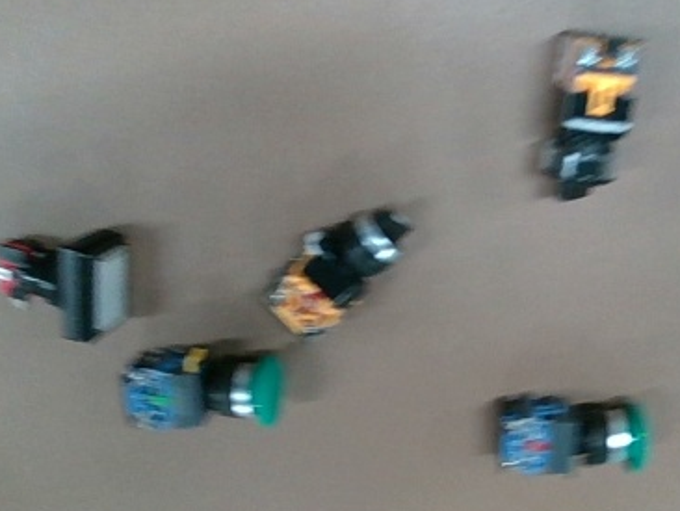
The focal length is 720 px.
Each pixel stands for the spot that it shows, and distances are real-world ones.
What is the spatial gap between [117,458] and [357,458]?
0.139 meters

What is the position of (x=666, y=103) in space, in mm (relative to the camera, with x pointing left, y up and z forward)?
(-158, 74, 336)

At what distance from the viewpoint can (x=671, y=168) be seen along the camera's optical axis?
34.6 cm

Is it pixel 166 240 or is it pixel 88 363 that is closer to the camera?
pixel 166 240

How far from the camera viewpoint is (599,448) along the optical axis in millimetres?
372

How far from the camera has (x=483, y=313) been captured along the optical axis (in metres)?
0.380

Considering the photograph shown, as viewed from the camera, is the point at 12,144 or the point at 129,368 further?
the point at 129,368

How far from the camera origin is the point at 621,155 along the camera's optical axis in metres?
0.346

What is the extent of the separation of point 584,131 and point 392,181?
0.097 metres

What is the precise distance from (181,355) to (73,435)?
0.301 feet

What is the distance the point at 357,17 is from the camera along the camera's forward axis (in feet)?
1.103

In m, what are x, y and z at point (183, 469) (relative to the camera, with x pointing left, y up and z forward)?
(0.091, -0.125, 0.428)

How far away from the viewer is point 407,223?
35.9cm

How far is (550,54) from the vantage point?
33.3 cm

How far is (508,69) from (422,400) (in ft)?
0.605

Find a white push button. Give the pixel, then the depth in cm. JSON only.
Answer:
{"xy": [67, 279], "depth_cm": 35.9}

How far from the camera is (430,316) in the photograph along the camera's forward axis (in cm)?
38.3
